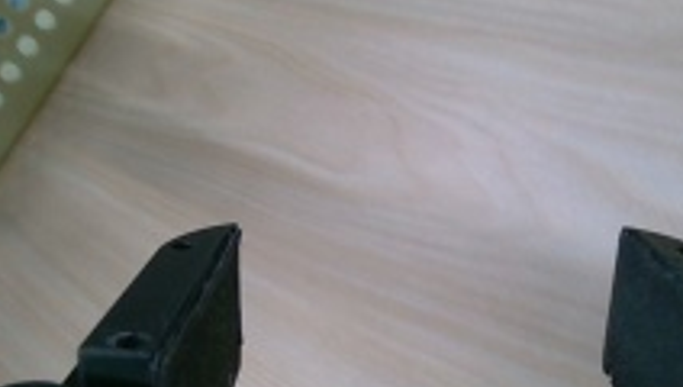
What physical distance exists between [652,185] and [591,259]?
24 millimetres

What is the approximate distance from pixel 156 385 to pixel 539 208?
144mm

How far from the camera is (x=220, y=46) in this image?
0.297 m

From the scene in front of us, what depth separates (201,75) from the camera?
0.968 feet

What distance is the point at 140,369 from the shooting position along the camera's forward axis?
0.066 metres

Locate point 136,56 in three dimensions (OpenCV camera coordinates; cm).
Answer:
(-9.4, -6.3, 32.7)

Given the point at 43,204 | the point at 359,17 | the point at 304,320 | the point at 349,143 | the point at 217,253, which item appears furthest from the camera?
the point at 43,204

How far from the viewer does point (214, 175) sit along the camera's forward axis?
0.264 meters

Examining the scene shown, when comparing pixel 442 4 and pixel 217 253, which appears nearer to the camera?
pixel 217 253

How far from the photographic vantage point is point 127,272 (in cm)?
26.8

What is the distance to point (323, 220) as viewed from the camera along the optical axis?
0.747 feet

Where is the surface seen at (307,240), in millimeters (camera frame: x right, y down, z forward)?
(-11, 15, 227)

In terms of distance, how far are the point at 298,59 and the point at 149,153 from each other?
7.5 centimetres

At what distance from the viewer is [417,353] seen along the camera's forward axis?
0.626 ft

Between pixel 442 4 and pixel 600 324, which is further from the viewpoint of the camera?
pixel 442 4

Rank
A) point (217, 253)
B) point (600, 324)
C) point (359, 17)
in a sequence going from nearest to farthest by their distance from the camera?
point (217, 253) < point (600, 324) < point (359, 17)

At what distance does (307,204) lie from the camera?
0.767 feet

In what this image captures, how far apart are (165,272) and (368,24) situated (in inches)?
7.36

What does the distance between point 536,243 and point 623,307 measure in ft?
0.301

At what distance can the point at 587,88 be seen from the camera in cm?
19.8

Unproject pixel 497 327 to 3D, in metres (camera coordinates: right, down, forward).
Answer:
(0.041, 0.035, 0.182)

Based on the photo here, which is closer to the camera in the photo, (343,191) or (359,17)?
(343,191)

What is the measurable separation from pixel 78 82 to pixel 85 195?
0.235 feet
